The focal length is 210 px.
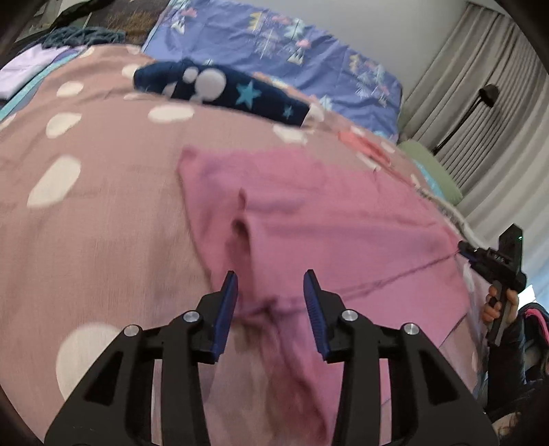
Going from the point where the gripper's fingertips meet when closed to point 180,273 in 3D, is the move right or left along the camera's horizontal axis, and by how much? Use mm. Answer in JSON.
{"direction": "left", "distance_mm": 61}

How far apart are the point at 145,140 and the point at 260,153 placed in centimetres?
14.1

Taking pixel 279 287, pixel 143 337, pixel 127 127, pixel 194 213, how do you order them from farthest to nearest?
pixel 127 127, pixel 194 213, pixel 279 287, pixel 143 337

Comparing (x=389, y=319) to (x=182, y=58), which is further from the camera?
(x=182, y=58)

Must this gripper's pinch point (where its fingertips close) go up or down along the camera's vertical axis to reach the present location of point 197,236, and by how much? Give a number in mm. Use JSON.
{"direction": "up", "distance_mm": 24}

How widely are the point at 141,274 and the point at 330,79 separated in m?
1.170

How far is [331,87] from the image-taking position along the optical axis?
2.989 feet

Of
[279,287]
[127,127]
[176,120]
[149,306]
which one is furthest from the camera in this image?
[176,120]

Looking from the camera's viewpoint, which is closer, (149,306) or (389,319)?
(149,306)

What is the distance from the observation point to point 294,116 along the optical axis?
0.420 m

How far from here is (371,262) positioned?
0.669ft

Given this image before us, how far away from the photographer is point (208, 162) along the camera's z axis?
0.191 m

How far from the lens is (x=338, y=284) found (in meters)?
0.172

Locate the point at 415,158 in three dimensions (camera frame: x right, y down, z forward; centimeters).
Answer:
(87.3, -39.1, 103.3)

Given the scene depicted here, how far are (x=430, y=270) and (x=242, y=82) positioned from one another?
1.556 feet

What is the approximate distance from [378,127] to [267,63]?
713 millimetres

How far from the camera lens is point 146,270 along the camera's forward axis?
0.390 ft

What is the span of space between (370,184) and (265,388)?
0.330 metres

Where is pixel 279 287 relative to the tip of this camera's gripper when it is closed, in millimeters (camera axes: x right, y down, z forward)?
(5, 9, 7)

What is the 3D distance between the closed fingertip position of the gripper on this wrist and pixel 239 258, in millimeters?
30

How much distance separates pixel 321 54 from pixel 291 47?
0.555 ft

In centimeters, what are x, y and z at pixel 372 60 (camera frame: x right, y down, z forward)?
(60.7, -98.6, 88.6)

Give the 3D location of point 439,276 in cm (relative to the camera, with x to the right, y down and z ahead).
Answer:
(26.3, 8.5, 24.6)

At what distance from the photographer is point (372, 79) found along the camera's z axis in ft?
3.081

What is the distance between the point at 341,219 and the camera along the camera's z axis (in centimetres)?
22.0

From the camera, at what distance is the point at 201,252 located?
14.4 centimetres

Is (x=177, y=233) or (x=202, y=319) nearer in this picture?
(x=202, y=319)
